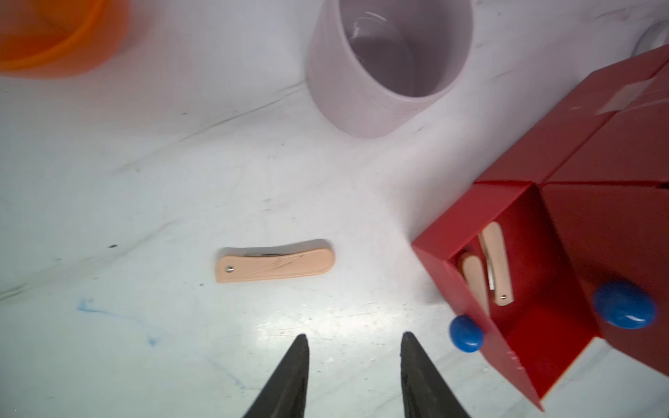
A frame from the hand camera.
The spot at pixel [505, 86] sits 25.5 centimeters from the camera.
Along the camera's viewing axis, the drawer at [532, 293] is 29.4 centimeters out.
The spot at pixel [273, 344] is farther from the camera than the spot at pixel [195, 162] by 3.3 centimeters.
Judging by eye, the spot at pixel [202, 125] is 18.4 centimeters from the camera.
Seen from the camera, the spot at pixel [462, 384] lies at a depth of 29.1 centimeters.
The range from the camera to the spot at pixel [115, 405] is 19.0 centimeters.
The spot at pixel [435, 37] lies at roughly 17.1 centimeters from the camera.
